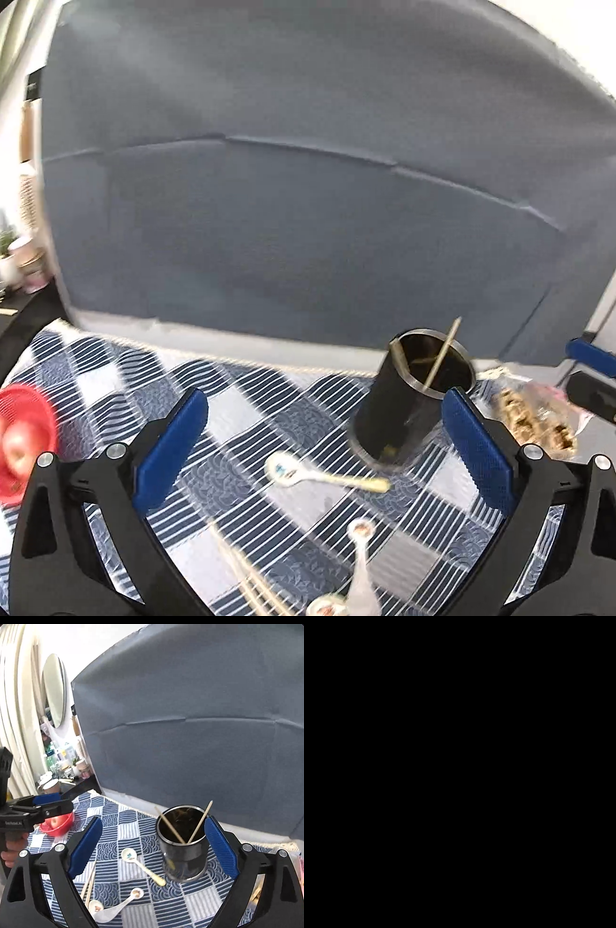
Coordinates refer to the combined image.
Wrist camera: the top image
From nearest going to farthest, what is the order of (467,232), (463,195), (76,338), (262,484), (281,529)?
(281,529), (262,484), (463,195), (467,232), (76,338)

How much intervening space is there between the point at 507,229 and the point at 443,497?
0.398 metres

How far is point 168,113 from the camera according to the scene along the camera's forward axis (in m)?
0.281

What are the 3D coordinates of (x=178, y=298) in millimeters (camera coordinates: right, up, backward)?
(-217, 16, -453)

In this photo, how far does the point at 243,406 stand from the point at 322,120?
38.6cm

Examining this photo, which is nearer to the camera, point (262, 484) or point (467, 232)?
point (262, 484)

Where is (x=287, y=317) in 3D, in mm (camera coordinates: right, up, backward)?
(-32, -15, -468)

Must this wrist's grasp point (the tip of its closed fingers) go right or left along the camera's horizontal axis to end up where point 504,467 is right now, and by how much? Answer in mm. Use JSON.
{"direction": "right", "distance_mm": 49}

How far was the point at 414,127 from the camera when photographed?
11.43 inches

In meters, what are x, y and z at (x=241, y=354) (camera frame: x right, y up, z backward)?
(-0.111, -0.076, -0.470)

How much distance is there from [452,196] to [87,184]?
0.545 meters

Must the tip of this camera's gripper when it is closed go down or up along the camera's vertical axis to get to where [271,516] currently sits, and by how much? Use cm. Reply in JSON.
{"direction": "down", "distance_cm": 20.2}

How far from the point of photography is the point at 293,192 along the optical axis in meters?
0.348

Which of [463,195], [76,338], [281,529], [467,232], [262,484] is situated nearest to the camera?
[281,529]

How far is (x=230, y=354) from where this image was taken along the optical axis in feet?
1.535

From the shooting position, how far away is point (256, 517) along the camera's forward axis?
0.264 metres

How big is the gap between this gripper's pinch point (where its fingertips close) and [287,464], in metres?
0.248

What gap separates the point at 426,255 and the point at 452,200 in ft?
0.296

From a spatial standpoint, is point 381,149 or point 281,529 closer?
point 281,529

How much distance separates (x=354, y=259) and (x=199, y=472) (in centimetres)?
34.9

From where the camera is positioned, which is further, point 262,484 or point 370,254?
point 370,254

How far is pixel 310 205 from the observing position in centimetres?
35.8

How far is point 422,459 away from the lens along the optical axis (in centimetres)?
35.0

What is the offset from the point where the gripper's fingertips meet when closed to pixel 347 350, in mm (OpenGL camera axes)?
(63, -41, -377)

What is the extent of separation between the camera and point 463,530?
256mm

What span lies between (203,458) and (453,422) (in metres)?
0.320

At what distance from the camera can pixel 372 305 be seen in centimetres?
44.8
